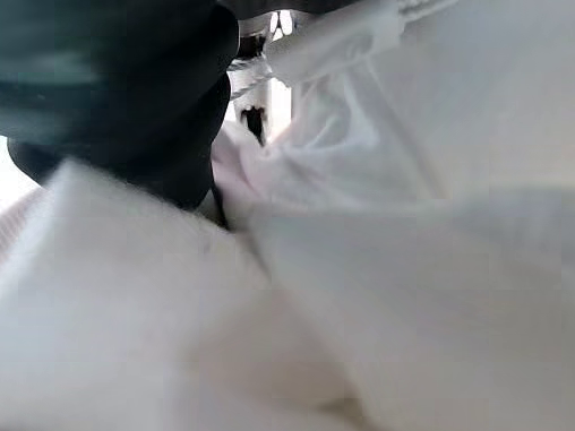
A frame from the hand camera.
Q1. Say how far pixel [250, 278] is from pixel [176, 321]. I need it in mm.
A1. 17 mm

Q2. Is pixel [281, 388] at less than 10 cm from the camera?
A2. Yes

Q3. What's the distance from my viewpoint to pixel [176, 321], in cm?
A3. 5.3 cm

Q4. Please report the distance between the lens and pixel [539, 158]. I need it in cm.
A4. 9.7 cm

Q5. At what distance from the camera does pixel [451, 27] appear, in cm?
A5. 10.0 cm

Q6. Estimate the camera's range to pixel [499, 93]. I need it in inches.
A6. 3.9 in

